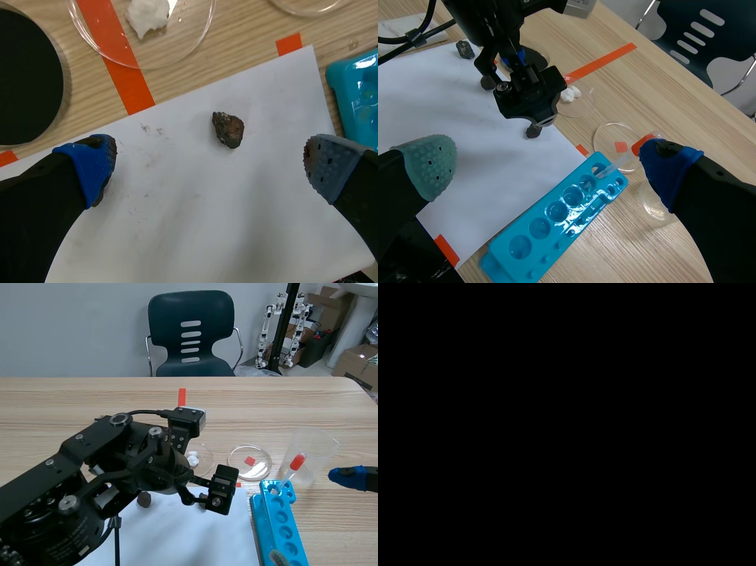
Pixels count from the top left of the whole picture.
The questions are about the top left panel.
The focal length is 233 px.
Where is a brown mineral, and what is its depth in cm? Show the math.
Pixel: (228, 130)
Endpoints: (224, 144), (229, 114)
Apparent size = sqrt((229 - 224)^2 + (144 - 114)^2) = 30 px
Physical size: about 2.1 cm
Depth = focal length * physical size / apparent size = 233 * 2.1 / 30 = 16.3 cm
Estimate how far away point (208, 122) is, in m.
0.166
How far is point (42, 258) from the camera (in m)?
0.070
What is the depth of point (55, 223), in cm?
7.5
